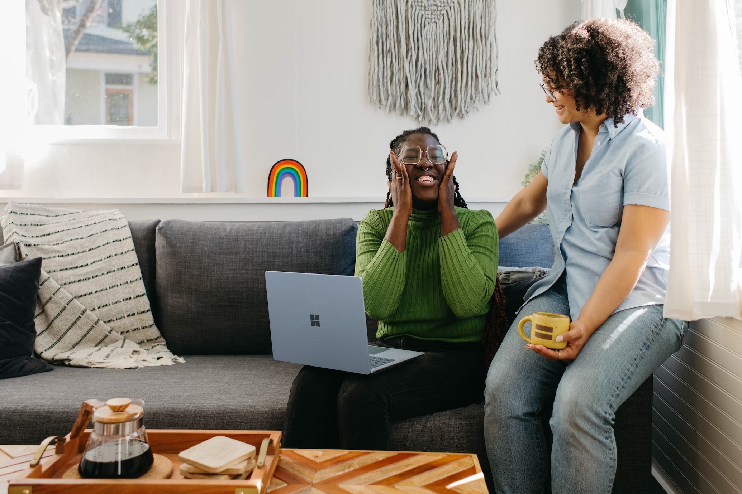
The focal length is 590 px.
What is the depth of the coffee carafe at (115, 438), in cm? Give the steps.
Edges: (115, 398), (115, 478)
Physical size ≈ 12.1 cm
Size in the image = 478 - 398 = 80 px
Distance from the camera = focal length * physical size / size in the image = 590 * 12.1 / 80 = 89.2 cm
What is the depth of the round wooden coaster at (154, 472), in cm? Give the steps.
Edges: (67, 469), (173, 469)
Physical size ≈ 16.7 cm
Size in the image = 173 - 67 = 106 px
Distance from the camera = focal length * physical size / size in the image = 590 * 16.7 / 106 = 93.0 cm
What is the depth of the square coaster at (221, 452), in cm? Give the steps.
Edges: (178, 456), (255, 447)
Physical size ≈ 12.2 cm
Size in the image = sqrt((255 - 178)^2 + (456 - 447)^2) = 78 px
Distance from the camera = focal length * physical size / size in the image = 590 * 12.2 / 78 = 92.3 cm
